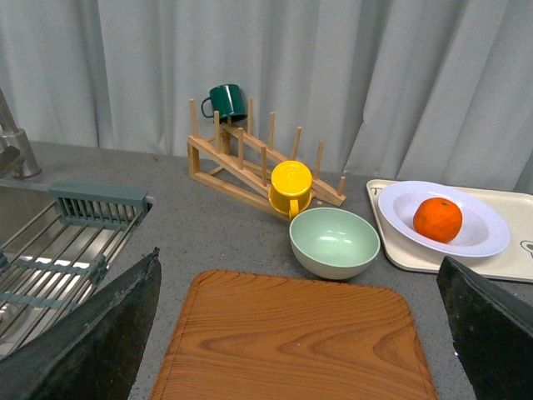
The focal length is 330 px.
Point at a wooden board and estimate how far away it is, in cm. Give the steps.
Position in the image: (292, 342)
Opposite edges: (172, 334), (417, 334)
Span in pixels = 417 - 172 = 245 px
True span ~ 31.0 cm
Distance from the camera = focal length * true span / span in pixels = 330 * 31.0 / 245 = 41.8 cm
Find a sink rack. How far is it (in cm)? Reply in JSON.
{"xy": [67, 242], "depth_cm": 64.5}
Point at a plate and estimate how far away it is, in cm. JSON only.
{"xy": [483, 237], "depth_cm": 59.6}
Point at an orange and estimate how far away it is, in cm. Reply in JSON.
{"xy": [437, 220], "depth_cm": 55.2}
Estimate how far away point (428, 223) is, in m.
0.562
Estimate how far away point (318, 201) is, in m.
0.688
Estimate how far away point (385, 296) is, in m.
0.478
